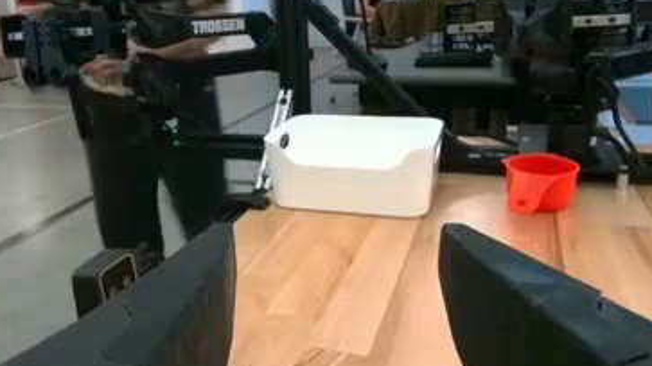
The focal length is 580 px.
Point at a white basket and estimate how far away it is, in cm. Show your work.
Pixel: (352, 165)
Edge pixels: (267, 163), (434, 167)
Size in the image = √((434 − 267)² + (167 − 163)²) = 167 px
Actual size ≈ 18.5 cm
Distance from the camera = focal length × actual size ÷ size in the image = 580 × 18.5 ÷ 167 = 64.3 cm
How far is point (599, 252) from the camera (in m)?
0.536
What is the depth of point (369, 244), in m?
0.576
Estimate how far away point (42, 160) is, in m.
3.835
